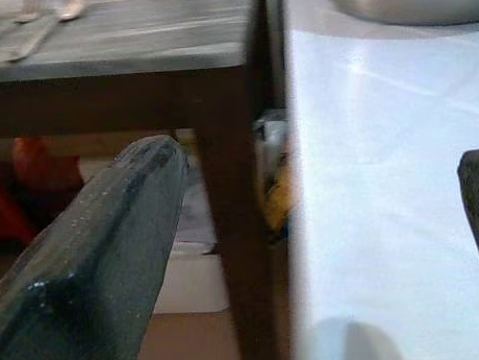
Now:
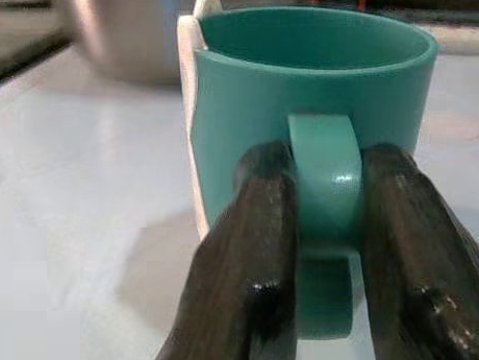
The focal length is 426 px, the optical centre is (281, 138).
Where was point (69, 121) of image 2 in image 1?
[404, 58]
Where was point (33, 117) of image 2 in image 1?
[366, 57]
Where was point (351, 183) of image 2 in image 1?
out of view
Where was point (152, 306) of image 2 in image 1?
out of view
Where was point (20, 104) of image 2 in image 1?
[337, 48]
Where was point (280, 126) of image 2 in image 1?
out of view
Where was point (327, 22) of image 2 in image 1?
out of view
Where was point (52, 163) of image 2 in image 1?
[450, 90]
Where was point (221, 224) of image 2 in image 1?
on the gripper
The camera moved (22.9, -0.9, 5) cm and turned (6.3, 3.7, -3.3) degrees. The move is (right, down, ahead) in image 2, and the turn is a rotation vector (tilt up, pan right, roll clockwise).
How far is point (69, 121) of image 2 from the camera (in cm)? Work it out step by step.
In image 1: (404, 58)
Lens distortion: small
Without the rotation = (404, 58) rotated by (-6.3, -3.7, 3.3) degrees = (376, 113)
Shift in x = 376 - 69 = 307 px
Pixels from centre = 376 - 281 = 95 px
Depth = (focal length * move right - pixels from centre * move ahead) / shift = (426 * 22.9 - 95 * 5) / 307 = (9755.4 - 475) / 307 = 9280.4 / 307 = 30.2 cm
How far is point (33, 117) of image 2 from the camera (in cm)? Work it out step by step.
In image 1: (366, 57)
Lens distortion: small
Without the rotation = (366, 57) rotated by (-6.3, -3.7, 3.3) degrees = (340, 109)
Shift in x = 340 - 33 = 307 px
Pixels from centre = 340 - 281 = 59 px
Depth = (focal length * move right - pixels from centre * move ahead) / shift = (426 * 22.9 - 59 * 5) / 307 = (9755.4 - 295) / 307 = 9460.4 / 307 = 30.8 cm
